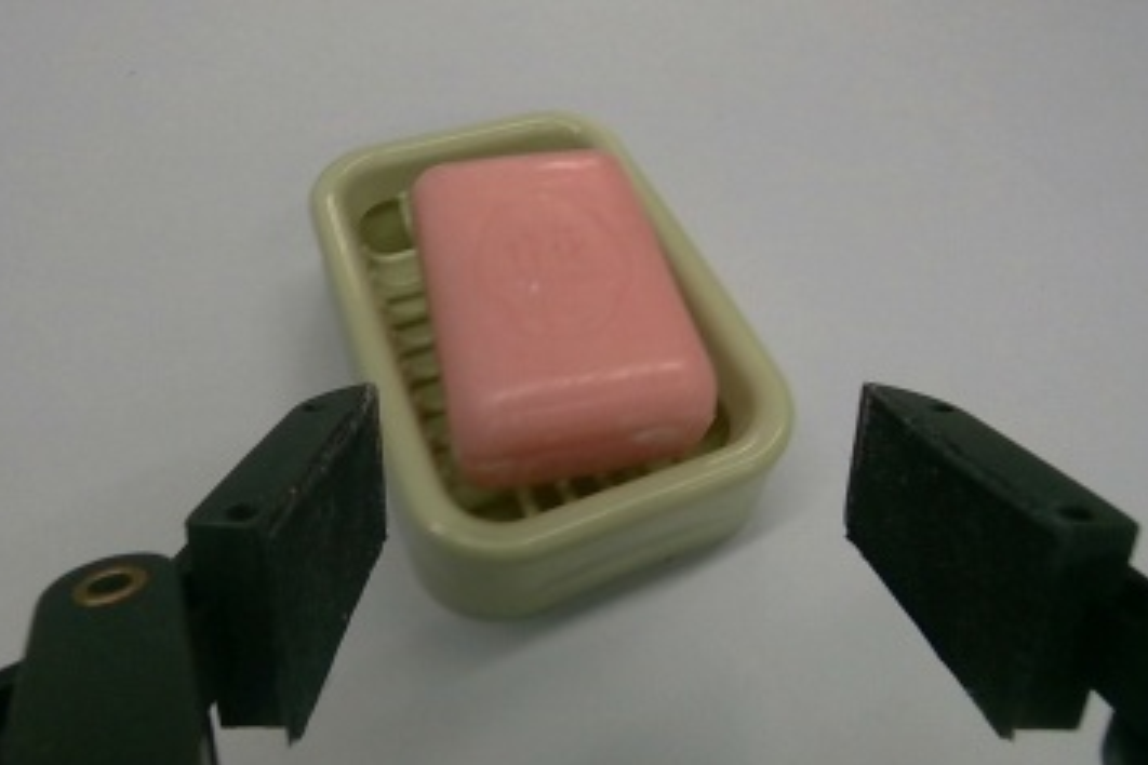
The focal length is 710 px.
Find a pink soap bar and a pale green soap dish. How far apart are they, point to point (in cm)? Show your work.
Pink soap bar: pixel (578, 371), depth ≈ 13.7 cm
Pale green soap dish: pixel (514, 549), depth ≈ 12.9 cm
Difference across the image ≈ 3.5 cm
Depth difference = 13.7 - 12.9 = 0.8 cm
Distance = sqrt(difference across the image^2 + depth difference^2) = sqrt(3.5^2 + 0.8^2) = 3.6 cm
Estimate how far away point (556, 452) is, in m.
0.137
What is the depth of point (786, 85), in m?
0.266
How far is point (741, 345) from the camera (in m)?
0.156
